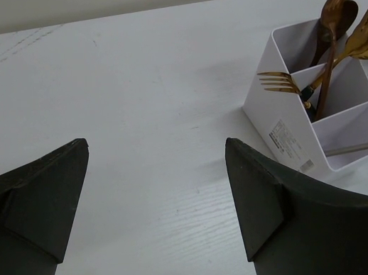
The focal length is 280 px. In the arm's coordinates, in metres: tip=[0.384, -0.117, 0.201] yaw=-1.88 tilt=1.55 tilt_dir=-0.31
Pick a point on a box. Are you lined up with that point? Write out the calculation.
Box: at (289, 124)
Going straight down, the gripper lands at: (154, 235)
Offset right in the image ≈ 0.147 m
Offset up in the image ≈ 0.101 m
Image right, in the arm's axes = (cos(yaw), sin(yaw)) = (cos(-1.88), sin(-1.88)) = (-0.304, -0.953)
Image up, in the arm's axes = (-sin(yaw), cos(yaw)) = (0.953, -0.304)
Move = offset right × image right + offset up × image up = 0.147 × (-0.304, -0.953) + 0.101 × (0.953, -0.304) = (0.052, -0.171) m
Target = tip + move = (0.384, -0.117) + (0.052, -0.171) = (0.436, -0.288) m
Length of the move = √(0.052² + (-0.171)²) = 0.179 m
Lined up (within 0.02 m)? 0.179 ≥ 0.02, so no
